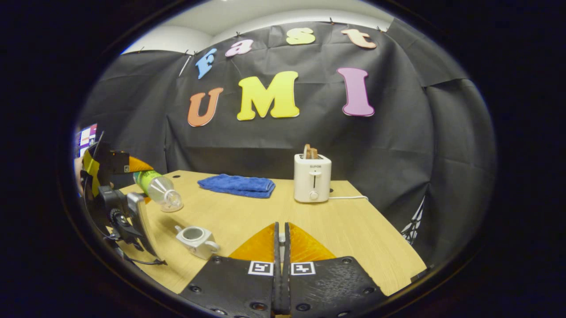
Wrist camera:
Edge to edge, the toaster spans 12.5 cm.
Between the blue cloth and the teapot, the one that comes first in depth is the teapot.
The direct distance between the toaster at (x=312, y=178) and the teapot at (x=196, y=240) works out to 38.5 cm.
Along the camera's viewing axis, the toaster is 45.3 cm out.
